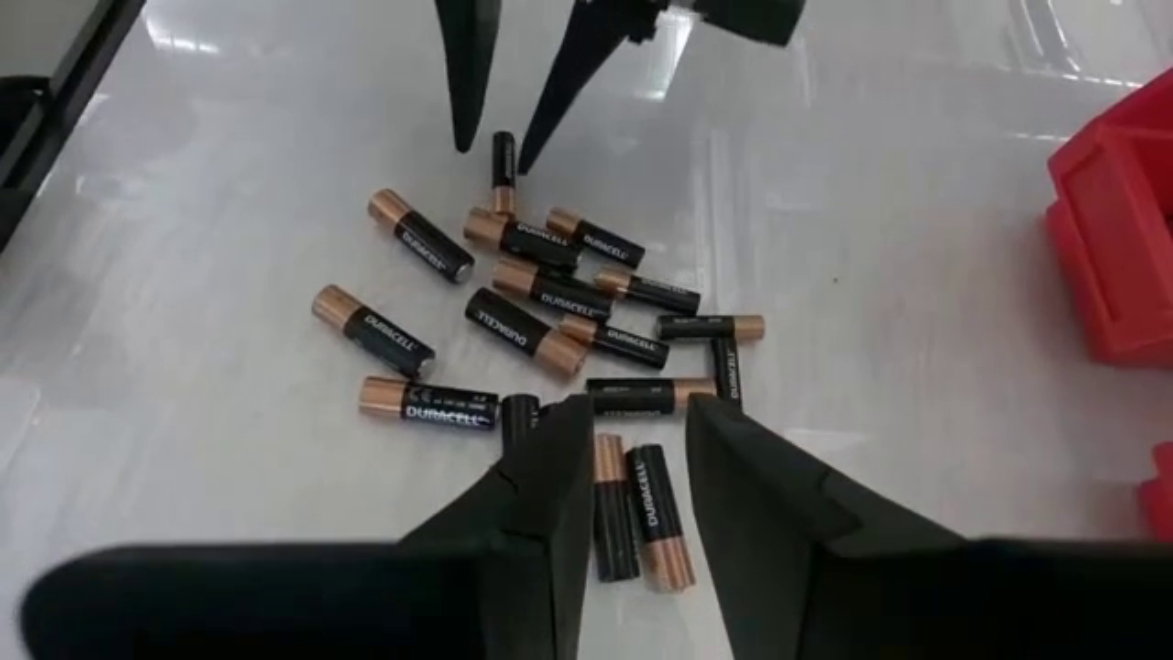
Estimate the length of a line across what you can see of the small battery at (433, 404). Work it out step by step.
Real span ≈ 4.8 cm
Edges: (360, 394), (496, 413)
Apparent span = sqrt((496 - 360)^2 + (413 - 394)^2) = 137 px
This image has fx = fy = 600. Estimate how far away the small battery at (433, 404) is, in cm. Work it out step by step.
Depth = focal length * real span / apparent span = 600 * 4.8 / 137 = 21.0 cm
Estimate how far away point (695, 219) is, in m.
0.267
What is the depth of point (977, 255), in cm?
27.5
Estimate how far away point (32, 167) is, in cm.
24.3
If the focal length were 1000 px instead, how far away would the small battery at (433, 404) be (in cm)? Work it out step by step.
Depth = focal length * real span / apparent span = 1000 * 4.8 / 137 = 35.0 cm
